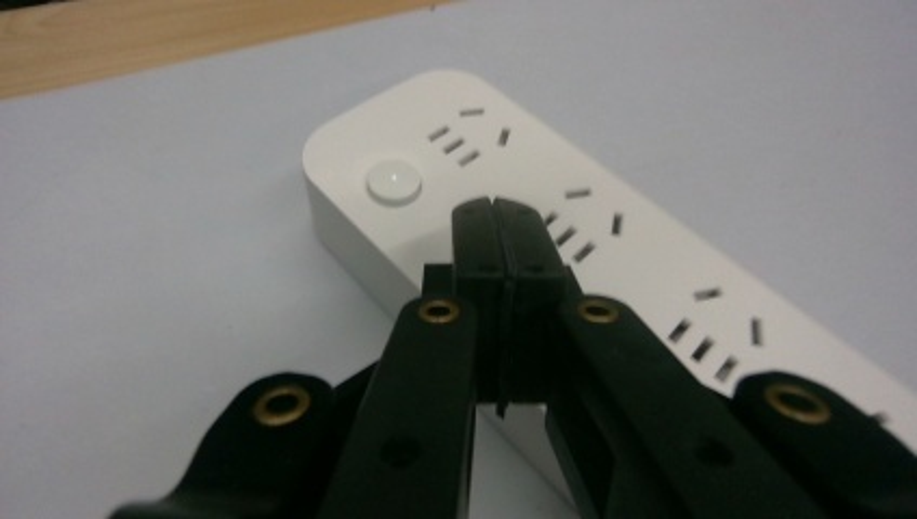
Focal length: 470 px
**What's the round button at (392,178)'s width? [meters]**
0.014 m.

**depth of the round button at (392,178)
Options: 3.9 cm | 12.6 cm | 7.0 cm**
12.6 cm

